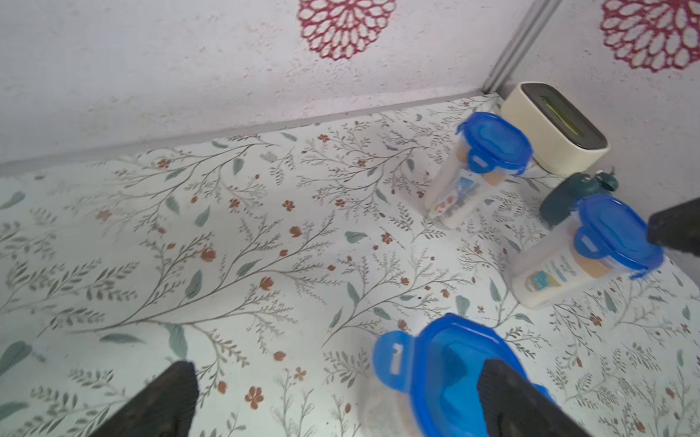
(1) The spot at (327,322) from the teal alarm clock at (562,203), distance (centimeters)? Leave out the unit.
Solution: 42.0
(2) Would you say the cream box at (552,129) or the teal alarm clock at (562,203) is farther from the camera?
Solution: cream box
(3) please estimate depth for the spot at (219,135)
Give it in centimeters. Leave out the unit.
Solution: 45.6
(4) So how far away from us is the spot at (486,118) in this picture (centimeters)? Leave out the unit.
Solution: 37.9
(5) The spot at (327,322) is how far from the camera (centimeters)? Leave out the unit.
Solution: 33.9
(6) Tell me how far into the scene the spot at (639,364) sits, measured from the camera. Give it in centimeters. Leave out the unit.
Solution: 41.0
